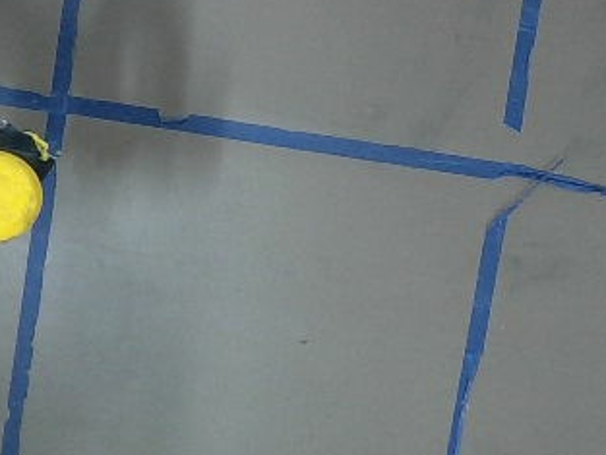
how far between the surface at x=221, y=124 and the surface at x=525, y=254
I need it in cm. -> It comes to 18.1 cm.
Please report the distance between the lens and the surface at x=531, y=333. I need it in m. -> I'd say 0.492 m.
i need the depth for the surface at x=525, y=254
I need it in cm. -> Somewhere near 48.5 cm.
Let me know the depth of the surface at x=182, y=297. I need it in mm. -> Estimated at 508 mm.
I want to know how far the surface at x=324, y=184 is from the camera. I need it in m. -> Roughly 0.491 m.
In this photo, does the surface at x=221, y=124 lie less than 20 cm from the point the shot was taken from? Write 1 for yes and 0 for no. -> 0
